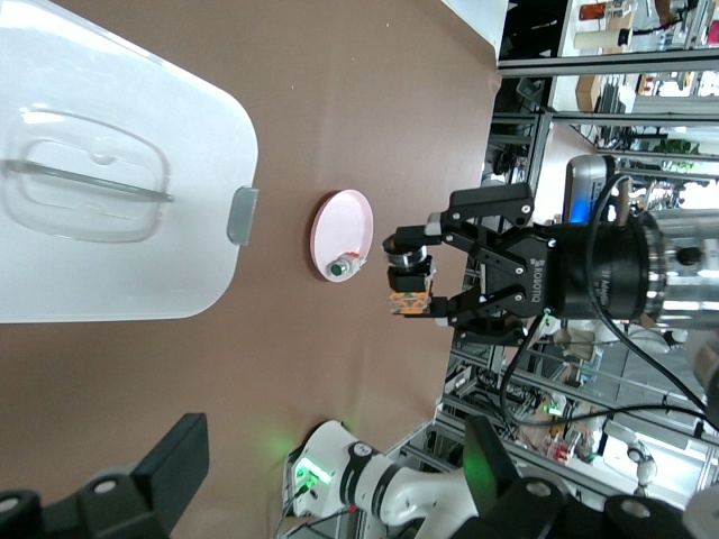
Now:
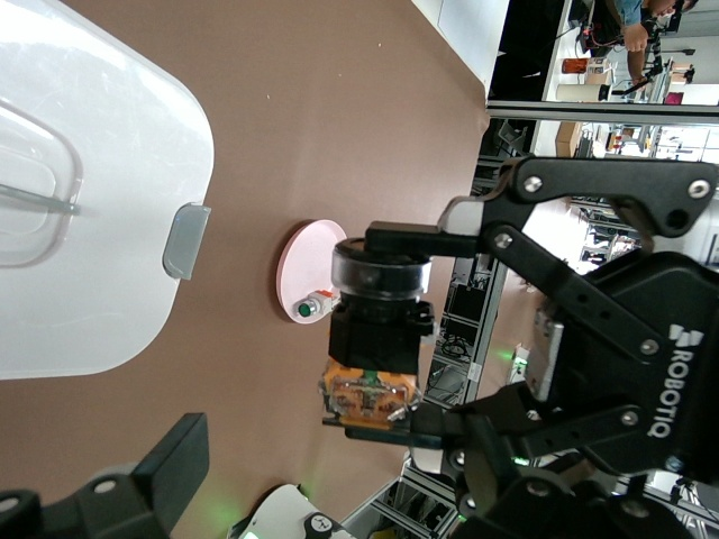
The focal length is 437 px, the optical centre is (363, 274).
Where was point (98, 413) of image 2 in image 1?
[180, 357]
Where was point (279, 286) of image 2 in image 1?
[313, 249]
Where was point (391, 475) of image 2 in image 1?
[425, 418]
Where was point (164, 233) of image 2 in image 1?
[226, 210]
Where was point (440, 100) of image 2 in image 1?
[450, 67]
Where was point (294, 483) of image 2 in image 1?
[338, 420]
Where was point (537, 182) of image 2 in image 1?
moved
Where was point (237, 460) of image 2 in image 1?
[289, 399]
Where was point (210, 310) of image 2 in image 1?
[258, 273]
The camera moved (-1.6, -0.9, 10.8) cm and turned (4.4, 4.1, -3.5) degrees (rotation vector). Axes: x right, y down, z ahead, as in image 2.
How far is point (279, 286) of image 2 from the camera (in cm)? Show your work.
In image 1: (313, 249)
Lens distortion: small
Without the rotation = (313, 249) rotated by (-4.4, -4.1, 3.5) degrees = (282, 278)
Disparity in y = 278 - 286 = -8 px, too small to triangulate
Depth by eye ≈ 69.2 cm
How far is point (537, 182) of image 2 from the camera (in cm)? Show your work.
In image 1: it moved, so can't triangulate
Depth by eye ≈ 15.8 cm
